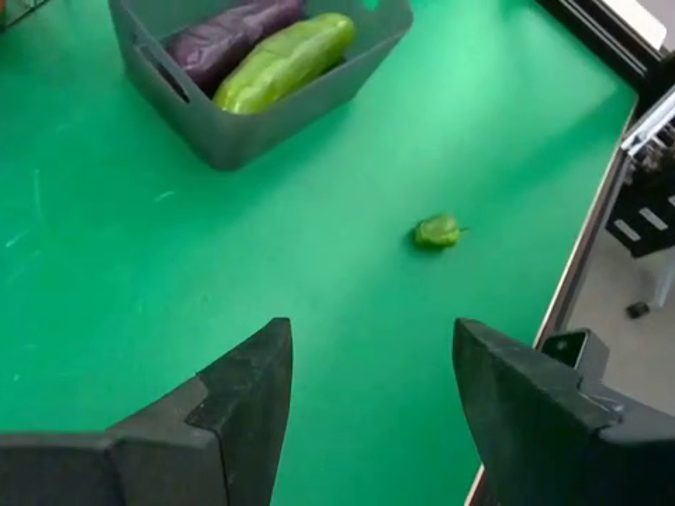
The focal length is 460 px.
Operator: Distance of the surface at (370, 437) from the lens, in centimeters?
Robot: around 32.0 cm
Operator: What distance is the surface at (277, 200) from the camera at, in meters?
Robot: around 0.354 m
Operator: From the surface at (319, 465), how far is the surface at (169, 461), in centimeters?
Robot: around 28.5 cm
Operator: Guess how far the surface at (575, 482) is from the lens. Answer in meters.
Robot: around 0.061 m
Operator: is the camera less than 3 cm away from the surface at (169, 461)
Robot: nope
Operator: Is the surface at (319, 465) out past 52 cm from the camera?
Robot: nope
